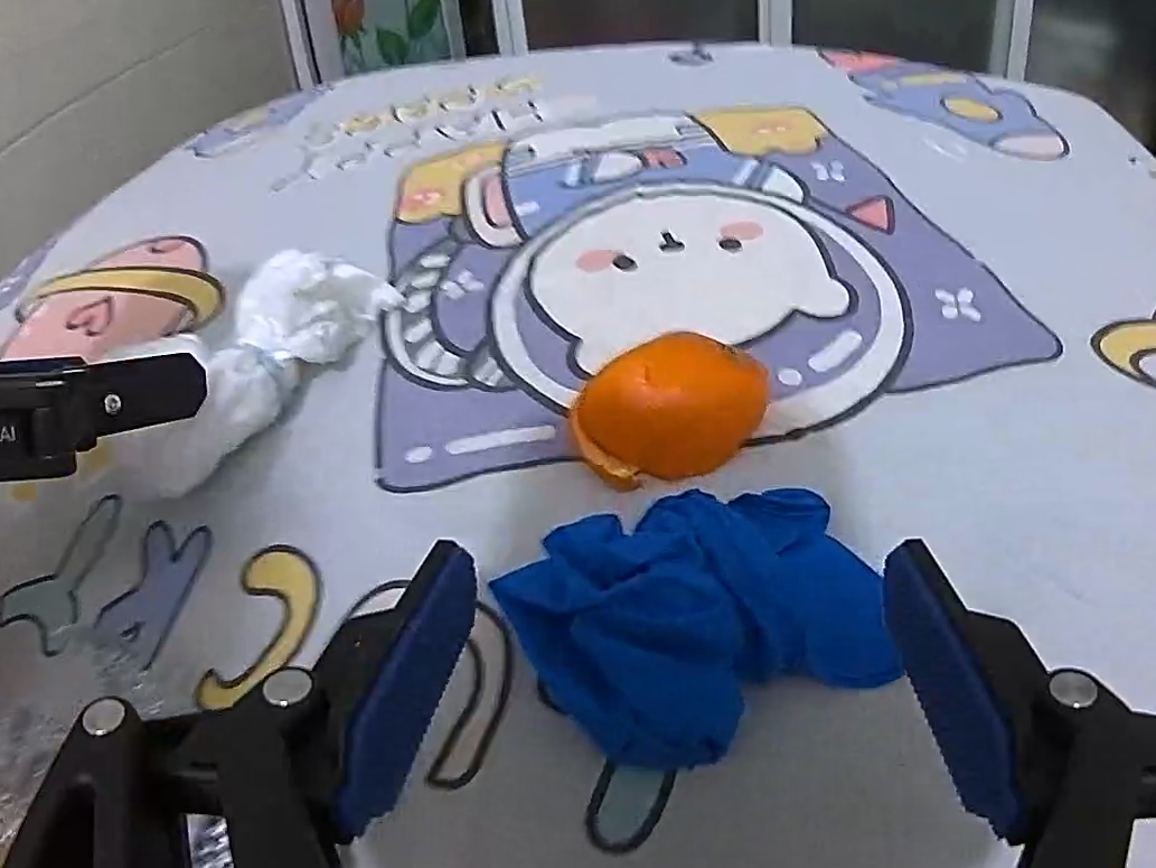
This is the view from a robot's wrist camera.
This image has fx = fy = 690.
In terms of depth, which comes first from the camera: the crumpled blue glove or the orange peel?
crumpled blue glove
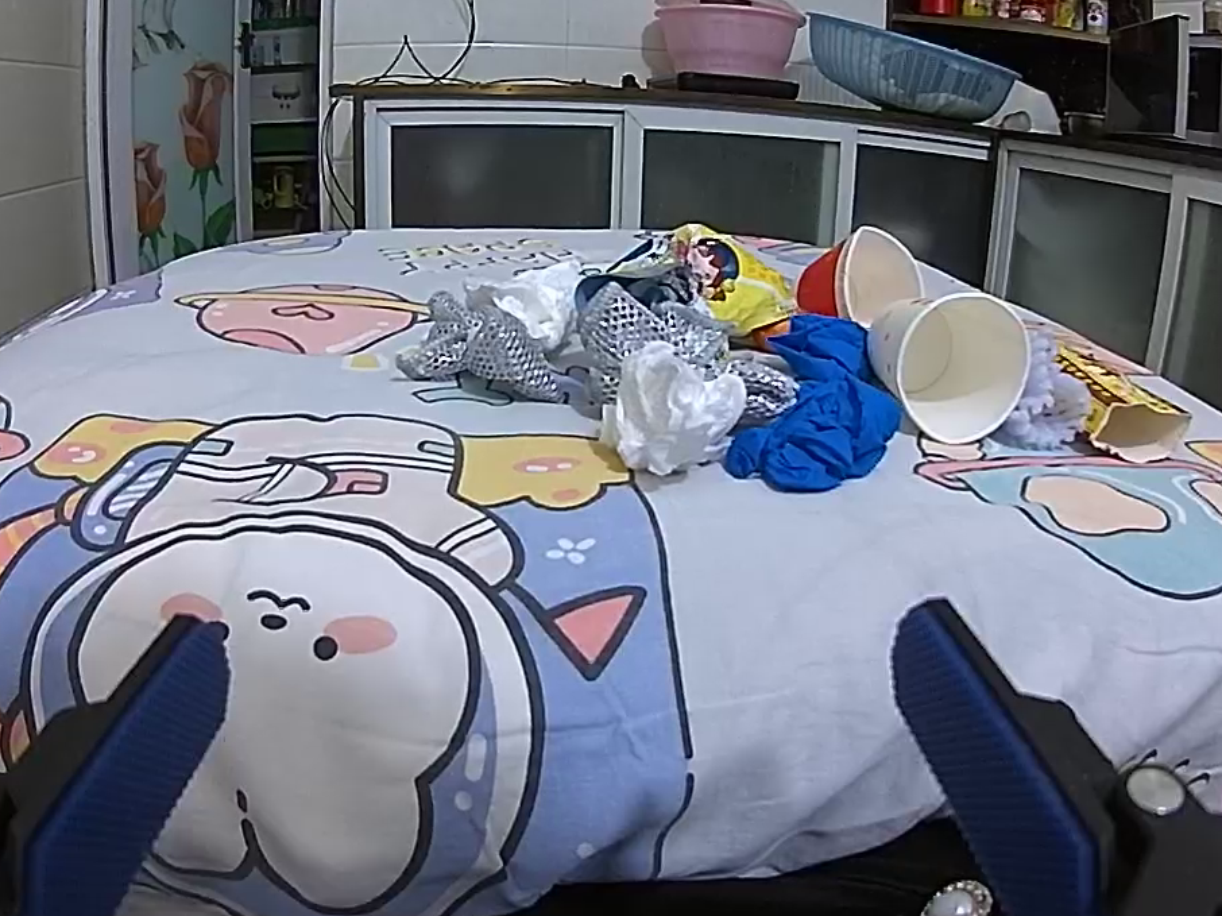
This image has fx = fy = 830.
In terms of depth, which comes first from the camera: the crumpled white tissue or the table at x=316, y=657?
table
